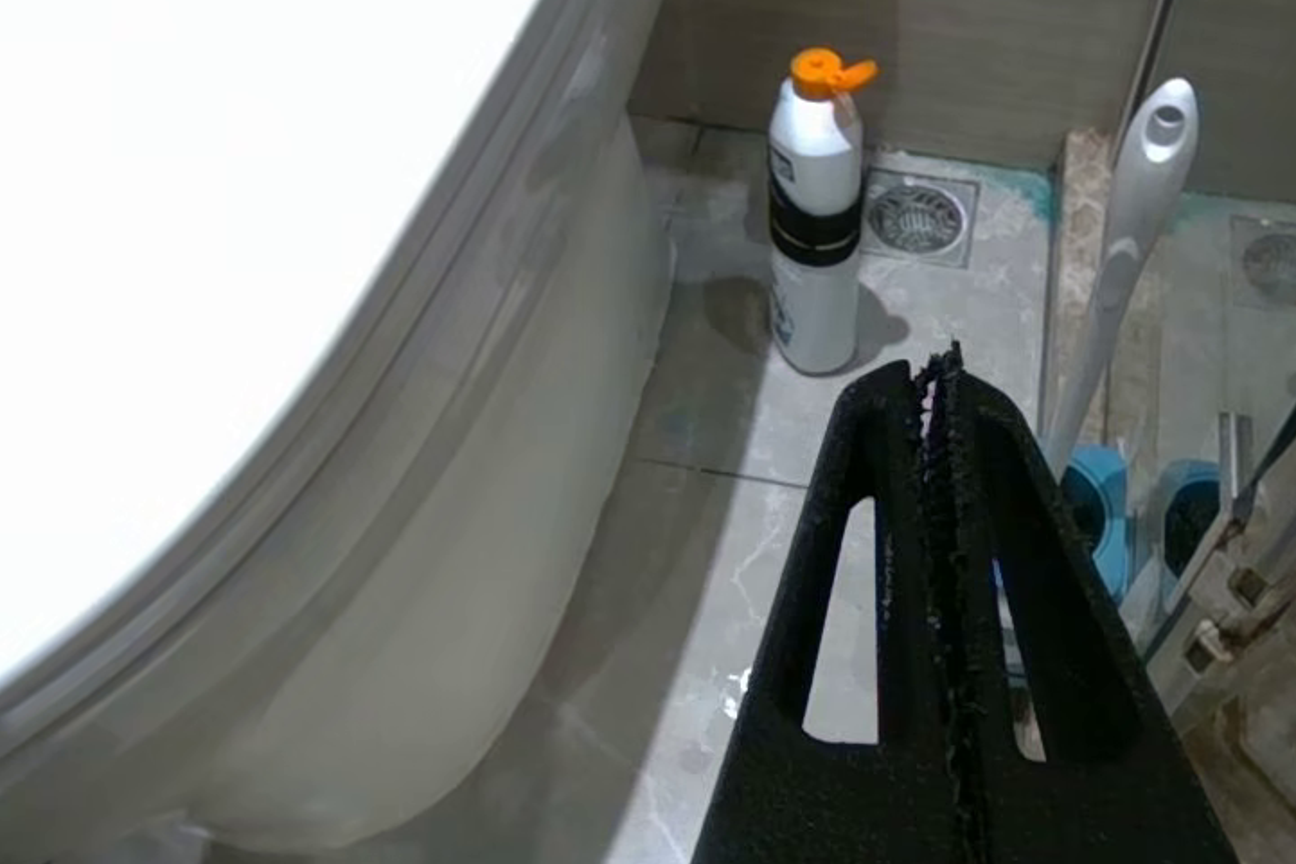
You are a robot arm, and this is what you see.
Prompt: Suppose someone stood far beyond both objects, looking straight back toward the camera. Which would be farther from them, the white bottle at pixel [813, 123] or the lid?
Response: the lid

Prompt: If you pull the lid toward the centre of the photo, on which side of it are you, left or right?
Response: right

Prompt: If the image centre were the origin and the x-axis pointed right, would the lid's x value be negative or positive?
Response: negative

